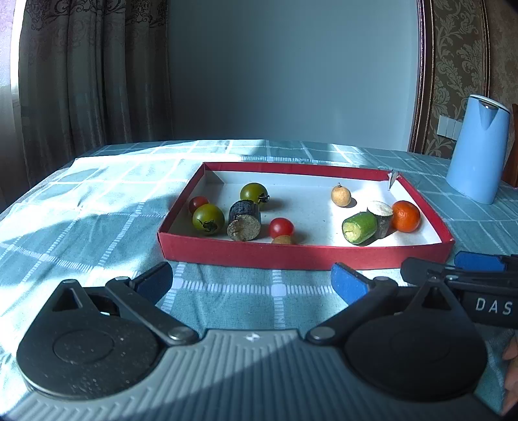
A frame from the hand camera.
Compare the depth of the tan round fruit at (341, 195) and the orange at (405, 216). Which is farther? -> The tan round fruit.
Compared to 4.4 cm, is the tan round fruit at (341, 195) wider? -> No.
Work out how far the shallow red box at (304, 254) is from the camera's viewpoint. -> 20.1 cm.
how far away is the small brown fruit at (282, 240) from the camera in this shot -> 21.7 cm.
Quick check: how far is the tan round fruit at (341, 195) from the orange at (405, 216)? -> 9.2 cm.
